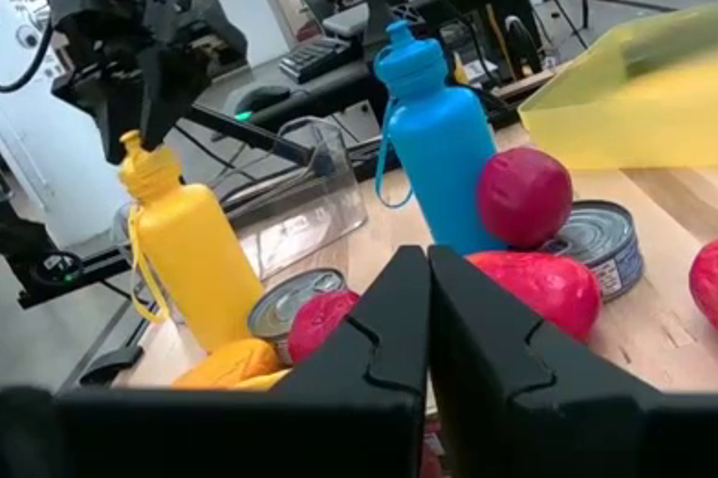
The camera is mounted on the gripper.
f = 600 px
Is the yellow bottle @ (182, 237) closer to the image's left edge than to its right edge?
Options: yes | no
yes
Suppose a sheet of paper hides the photo's right half. Would most of the yellow bottle @ (182, 237) be hidden?
Options: no | yes
no
Suppose the image is mirrored top-to-bottom; is the yellow bottle @ (182, 237) then positioned higher in it than the blue bottle @ (435, 129)?
Options: no | yes
yes
